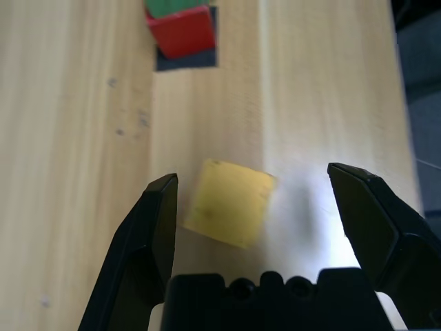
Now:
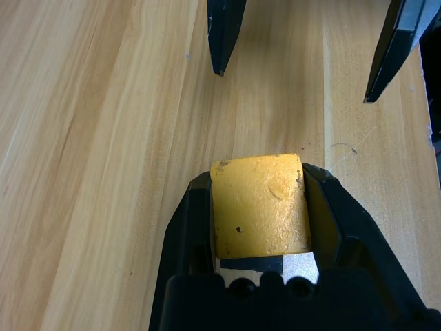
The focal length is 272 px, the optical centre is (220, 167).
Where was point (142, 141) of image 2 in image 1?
out of view
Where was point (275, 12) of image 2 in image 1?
out of view
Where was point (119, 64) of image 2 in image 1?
out of view
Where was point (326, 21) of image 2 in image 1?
out of view
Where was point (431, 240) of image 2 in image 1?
[385, 10]
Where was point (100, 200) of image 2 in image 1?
[37, 34]
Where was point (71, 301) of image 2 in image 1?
[19, 129]
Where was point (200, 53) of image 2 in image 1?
out of view
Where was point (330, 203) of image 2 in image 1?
on the gripper
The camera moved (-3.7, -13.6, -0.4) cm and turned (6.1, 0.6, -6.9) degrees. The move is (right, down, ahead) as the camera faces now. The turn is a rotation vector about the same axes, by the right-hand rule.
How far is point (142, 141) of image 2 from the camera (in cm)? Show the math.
Match in image 1: out of view, so can't triangulate
Depth by eye ≈ 25.5 cm
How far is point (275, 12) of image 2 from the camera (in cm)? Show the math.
Match in image 1: out of view, so can't triangulate
Depth by eye ≈ 28.2 cm
